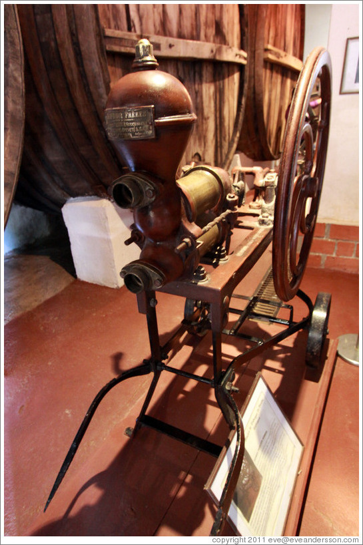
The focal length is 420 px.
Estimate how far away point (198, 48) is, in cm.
174.6
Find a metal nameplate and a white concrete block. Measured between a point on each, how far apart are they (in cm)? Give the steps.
Metal nameplate: at (130, 123), depth ≈ 85.4 cm
White concrete block: at (99, 239), depth ≈ 201.3 cm
Gap across the image ≈ 32.1 cm
Depth gap = 201.3 − 85.4 = 115.9 cm
Total distance = √(gap across the image² + depth gap²) = √(32.1² + 115.9²) = 120.3 cm
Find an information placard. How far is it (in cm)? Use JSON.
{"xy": [262, 466], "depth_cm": 107.8}
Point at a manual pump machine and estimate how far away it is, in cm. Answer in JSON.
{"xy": [208, 229], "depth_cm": 104.2}
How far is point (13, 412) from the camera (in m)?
1.397
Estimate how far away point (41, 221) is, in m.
2.743
